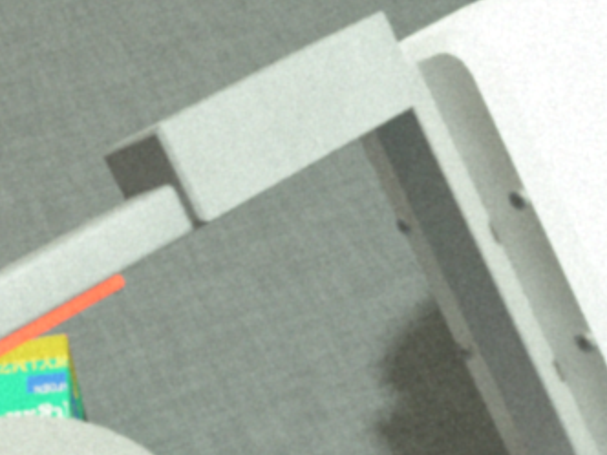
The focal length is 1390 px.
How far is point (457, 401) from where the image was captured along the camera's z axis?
2.191 ft

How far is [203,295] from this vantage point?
0.720 m

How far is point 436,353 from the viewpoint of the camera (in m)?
0.689

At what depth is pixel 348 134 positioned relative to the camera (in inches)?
11.24

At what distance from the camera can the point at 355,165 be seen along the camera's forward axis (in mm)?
786

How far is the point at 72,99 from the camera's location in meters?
0.835

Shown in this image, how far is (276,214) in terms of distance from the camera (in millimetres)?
760
